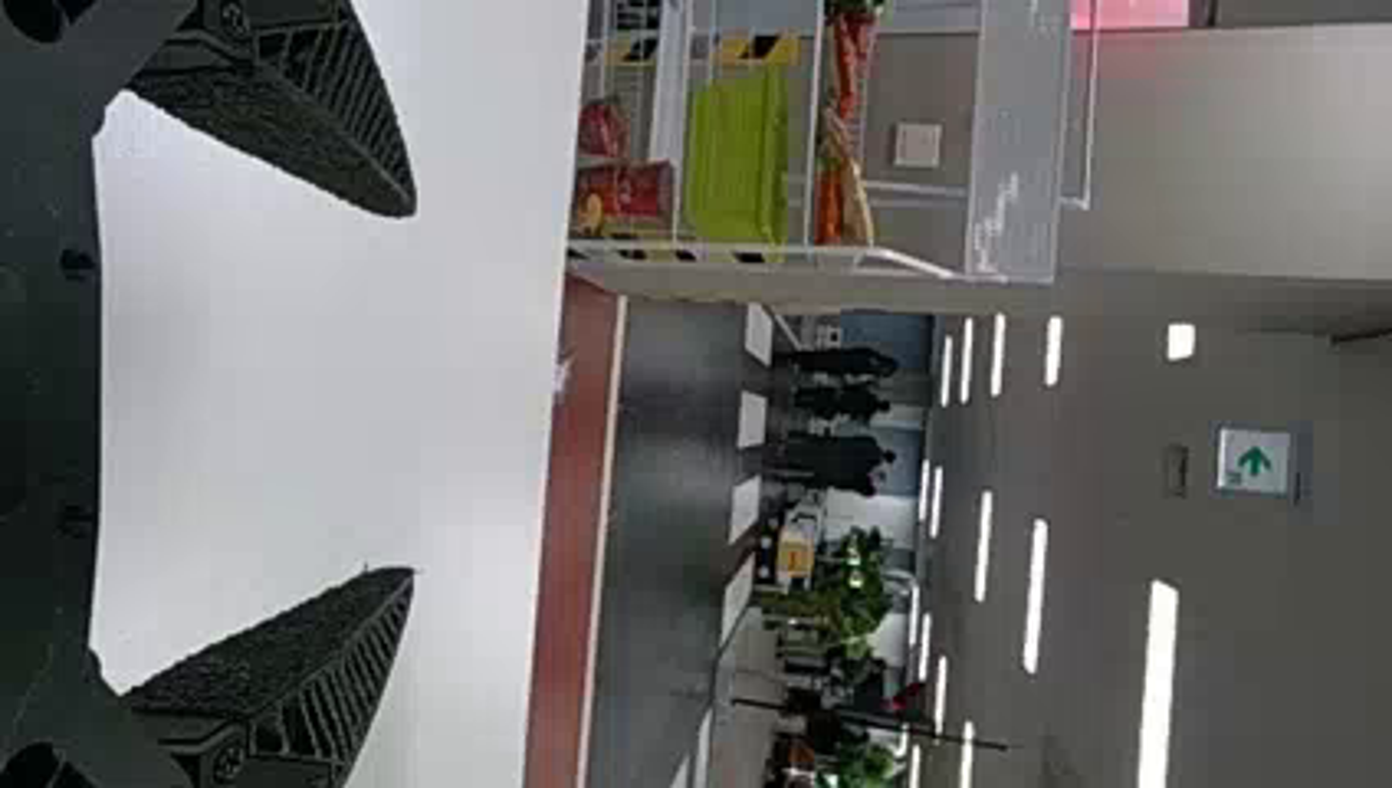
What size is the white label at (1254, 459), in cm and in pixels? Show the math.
Real size ≈ 22.4 cm
Edge pixels: (1252, 490), (1256, 431)
Size in pixels = √((1256 − 1252)² + (490 − 431)²) = 59 px
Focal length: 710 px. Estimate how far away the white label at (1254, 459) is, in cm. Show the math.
Distance = focal length × real size ÷ size in pixels = 710 × 22.4 ÷ 59 = 269.6 cm
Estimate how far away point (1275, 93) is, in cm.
188.3
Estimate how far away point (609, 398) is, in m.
3.159
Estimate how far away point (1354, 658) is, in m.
2.356
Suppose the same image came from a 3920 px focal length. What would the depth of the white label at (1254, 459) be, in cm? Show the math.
Distance = focal length × real size ÷ size in pixels = 3920 × 22.4 ÷ 59 = 1488.3 cm
